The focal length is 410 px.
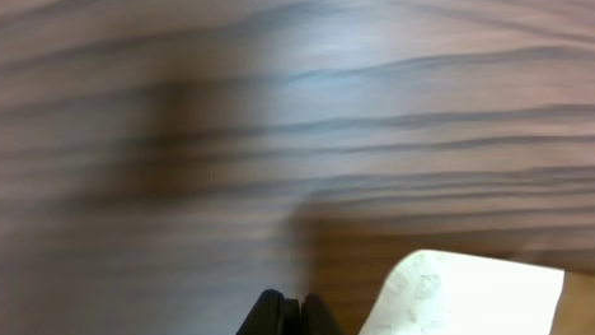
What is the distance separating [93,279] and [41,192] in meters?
0.030

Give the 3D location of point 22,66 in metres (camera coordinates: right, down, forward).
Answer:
(-0.078, -0.028, 0.114)

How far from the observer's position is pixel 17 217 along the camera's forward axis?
0.393ft

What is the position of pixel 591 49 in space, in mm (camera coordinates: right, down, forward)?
(100, -40, 141)

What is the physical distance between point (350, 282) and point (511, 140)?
7.3 centimetres

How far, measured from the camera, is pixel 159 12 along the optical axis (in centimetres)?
11.8

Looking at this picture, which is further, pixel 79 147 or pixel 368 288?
pixel 368 288

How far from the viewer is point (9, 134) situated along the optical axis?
0.116 metres

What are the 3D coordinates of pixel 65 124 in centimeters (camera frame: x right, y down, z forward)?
(-6.7, -1.3, 11.8)

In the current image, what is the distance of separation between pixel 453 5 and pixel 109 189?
0.121m

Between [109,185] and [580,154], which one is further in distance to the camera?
[580,154]

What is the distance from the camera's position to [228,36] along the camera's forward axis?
0.400ft

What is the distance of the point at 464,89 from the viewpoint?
13.6cm

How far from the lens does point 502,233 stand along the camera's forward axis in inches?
5.73

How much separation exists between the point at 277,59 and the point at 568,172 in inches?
4.32

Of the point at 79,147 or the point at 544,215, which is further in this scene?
the point at 544,215

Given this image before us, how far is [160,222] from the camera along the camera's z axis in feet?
0.415

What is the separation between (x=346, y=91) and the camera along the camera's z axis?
130 mm

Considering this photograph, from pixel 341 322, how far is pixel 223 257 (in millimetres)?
46

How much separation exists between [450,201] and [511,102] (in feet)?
0.128

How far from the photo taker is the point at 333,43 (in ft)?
0.416
